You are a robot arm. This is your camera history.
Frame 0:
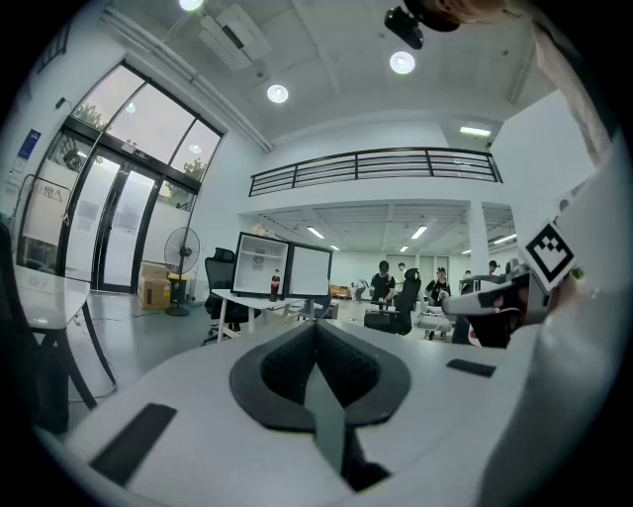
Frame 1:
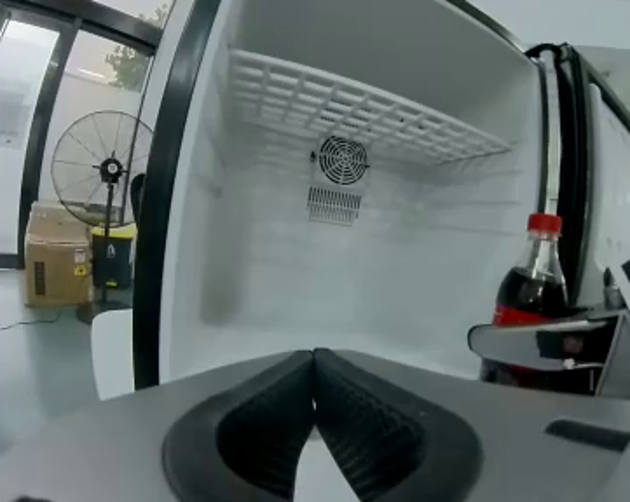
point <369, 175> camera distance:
42 centimetres
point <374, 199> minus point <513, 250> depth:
15 centimetres
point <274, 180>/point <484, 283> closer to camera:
point <484, 283>
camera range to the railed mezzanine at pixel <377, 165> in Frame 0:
279 centimetres
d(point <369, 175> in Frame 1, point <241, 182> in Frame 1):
21 centimetres
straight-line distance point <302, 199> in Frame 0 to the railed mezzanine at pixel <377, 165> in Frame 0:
178 centimetres
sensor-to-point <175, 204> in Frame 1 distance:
17 centimetres
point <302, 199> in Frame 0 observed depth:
320 centimetres
